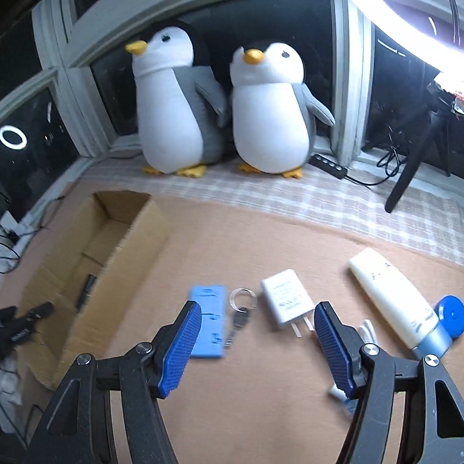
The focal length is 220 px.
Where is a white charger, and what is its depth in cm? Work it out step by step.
Location: (285, 300)
Edge pixels: (271, 313), (309, 295)
Apparent span = sqrt((309 - 271)^2 + (313 - 295)^2) = 42 px
True span ≈ 3.8 cm
Depth = focal length * true span / apparent span = 220 * 3.8 / 42 = 19.9 cm
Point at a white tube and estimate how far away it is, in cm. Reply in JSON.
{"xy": [395, 303], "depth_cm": 17.6}
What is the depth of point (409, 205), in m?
0.282
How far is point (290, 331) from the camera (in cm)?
20.0
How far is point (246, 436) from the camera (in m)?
0.143
